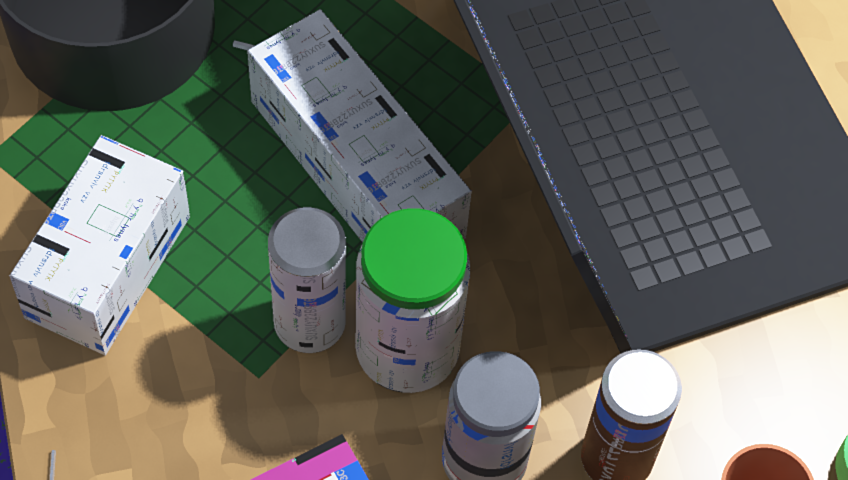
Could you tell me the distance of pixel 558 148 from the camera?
146.6 centimetres

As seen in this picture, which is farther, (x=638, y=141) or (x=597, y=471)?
(x=638, y=141)

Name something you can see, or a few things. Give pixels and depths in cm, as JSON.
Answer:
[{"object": "can", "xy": [308, 279], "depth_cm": 127.8}, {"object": "jar", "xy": [491, 418], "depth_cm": 123.4}]

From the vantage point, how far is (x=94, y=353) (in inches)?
54.47

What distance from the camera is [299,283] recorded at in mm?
1285

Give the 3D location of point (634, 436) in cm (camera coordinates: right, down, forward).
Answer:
(14.0, 13.1, 125.4)

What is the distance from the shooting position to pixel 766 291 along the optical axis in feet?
4.641

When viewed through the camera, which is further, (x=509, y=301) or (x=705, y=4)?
(x=705, y=4)

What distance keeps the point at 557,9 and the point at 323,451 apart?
1.418ft

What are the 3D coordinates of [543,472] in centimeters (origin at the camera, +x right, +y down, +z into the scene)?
(8.6, 16.7, 135.3)

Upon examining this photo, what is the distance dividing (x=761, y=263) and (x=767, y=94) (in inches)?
5.98

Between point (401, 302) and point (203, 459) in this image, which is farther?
point (203, 459)

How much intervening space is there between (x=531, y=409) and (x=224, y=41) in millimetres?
451

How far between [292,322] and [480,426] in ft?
0.600

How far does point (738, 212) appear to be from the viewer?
1.445 m

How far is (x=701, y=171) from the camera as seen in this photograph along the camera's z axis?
4.790ft

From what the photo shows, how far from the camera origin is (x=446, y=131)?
1.483 metres

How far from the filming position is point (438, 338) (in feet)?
4.267
